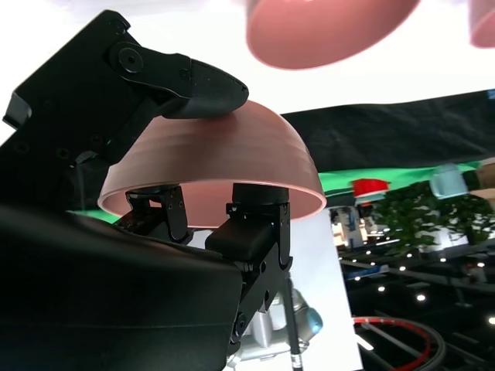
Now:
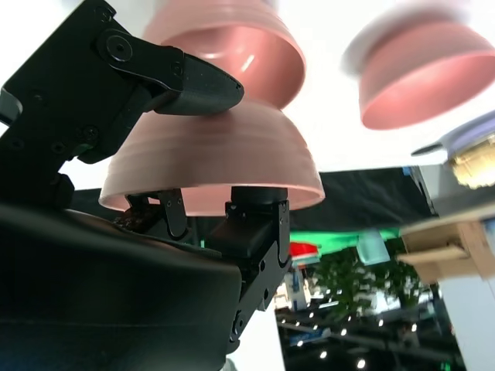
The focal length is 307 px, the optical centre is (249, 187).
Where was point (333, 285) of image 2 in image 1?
[393, 223]
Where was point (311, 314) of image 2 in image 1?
[368, 252]
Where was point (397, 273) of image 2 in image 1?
[465, 209]
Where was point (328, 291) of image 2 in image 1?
[387, 228]
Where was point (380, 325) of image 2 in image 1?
[442, 261]
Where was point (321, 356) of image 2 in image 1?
[379, 290]
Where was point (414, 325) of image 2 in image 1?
[481, 260]
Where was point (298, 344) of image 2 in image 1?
[356, 278]
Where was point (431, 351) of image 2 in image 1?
out of view
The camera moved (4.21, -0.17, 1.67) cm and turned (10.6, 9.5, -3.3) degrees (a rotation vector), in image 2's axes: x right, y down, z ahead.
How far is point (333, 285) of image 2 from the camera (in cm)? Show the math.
Match in image 1: (393, 223)
Lens distortion: small
Without the rotation = (393, 223) rotated by (-10.6, -9.5, 3.3) degrees = (335, 285)
Shift in x = 335 − 333 = 2 px, too small to triangulate
Depth by eye ≈ 342.4 cm
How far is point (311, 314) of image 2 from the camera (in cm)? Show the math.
Match in image 1: (368, 252)
Lens distortion: small
Without the rotation = (368, 252) rotated by (-10.6, -9.5, 3.3) degrees = (312, 315)
Shift in x = 312 − 311 = 1 px, too small to triangulate
Depth by eye ≈ 527.9 cm
